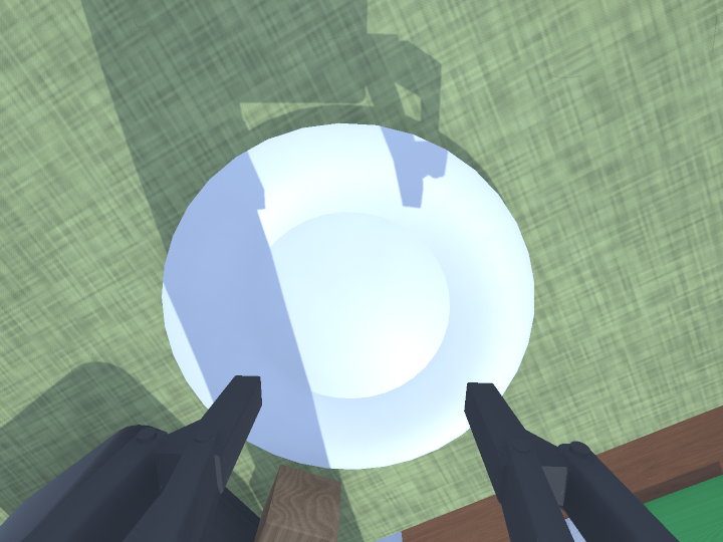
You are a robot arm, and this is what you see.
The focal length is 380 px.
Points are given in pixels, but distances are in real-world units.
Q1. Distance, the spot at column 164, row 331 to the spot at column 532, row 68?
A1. Around 10.1 in

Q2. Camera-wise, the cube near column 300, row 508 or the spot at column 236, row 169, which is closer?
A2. The spot at column 236, row 169

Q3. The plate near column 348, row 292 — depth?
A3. Around 8.9 in

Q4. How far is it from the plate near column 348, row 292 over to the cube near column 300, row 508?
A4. Around 5.6 in

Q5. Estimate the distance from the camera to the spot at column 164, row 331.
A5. Around 9.4 in

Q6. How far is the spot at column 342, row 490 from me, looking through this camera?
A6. Around 10.8 in

